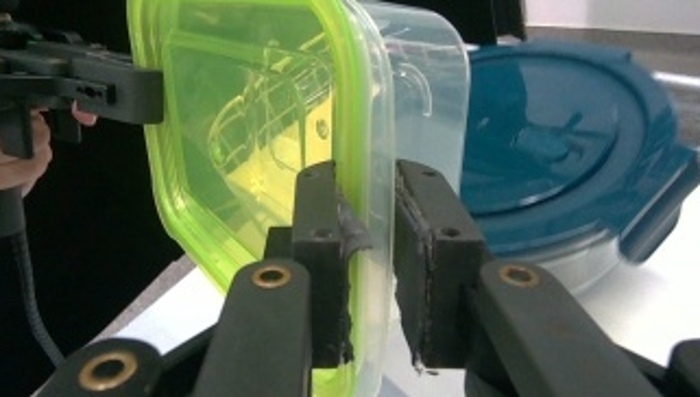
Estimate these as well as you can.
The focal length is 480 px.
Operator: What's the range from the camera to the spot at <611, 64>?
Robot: 22.4 centimetres
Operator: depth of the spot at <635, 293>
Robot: 41.7 centimetres
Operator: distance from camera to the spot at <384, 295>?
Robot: 9.8 centimetres
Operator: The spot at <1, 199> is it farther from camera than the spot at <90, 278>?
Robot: Nope
